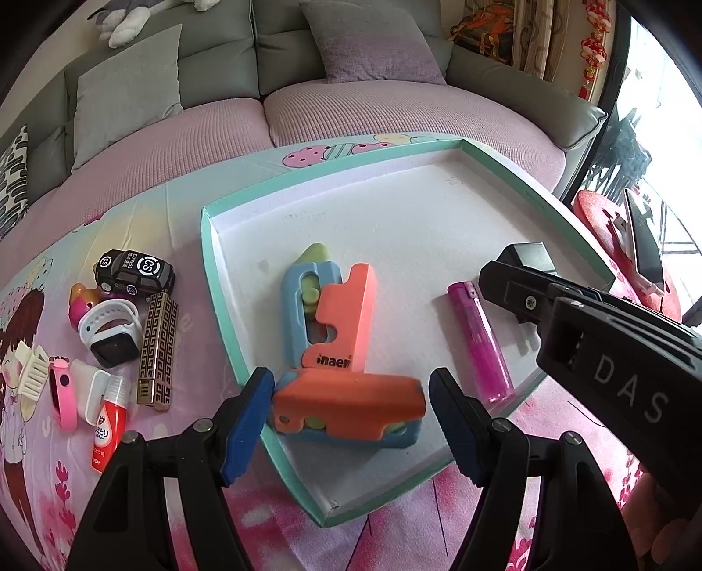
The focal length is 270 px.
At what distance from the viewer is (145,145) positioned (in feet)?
1.236

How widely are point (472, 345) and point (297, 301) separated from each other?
0.109 meters

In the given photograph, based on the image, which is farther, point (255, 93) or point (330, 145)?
point (255, 93)

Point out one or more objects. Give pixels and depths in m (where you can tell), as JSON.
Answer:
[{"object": "orange toy", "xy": [351, 406], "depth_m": 0.110}, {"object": "window", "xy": [659, 145]}, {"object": "tray", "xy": [211, 280], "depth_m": 0.152}]

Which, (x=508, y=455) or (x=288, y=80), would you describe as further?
(x=288, y=80)

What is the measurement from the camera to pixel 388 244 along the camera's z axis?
0.201 meters

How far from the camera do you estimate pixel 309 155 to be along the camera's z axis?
28.6cm

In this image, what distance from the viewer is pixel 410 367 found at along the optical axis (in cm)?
15.2

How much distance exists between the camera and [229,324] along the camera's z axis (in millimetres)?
142

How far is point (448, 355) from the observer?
15.6 centimetres

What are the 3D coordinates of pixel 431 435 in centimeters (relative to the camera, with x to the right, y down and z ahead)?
(4.5, 7.4, 13.2)

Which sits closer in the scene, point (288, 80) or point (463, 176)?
point (463, 176)

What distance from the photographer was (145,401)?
119 mm

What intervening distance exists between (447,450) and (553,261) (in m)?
0.197

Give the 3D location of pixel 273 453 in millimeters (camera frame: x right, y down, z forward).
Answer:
(-34, 68, 105)

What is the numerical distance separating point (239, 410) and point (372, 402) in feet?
0.180

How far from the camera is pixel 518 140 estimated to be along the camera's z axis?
460mm

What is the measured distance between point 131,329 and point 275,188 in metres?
0.160
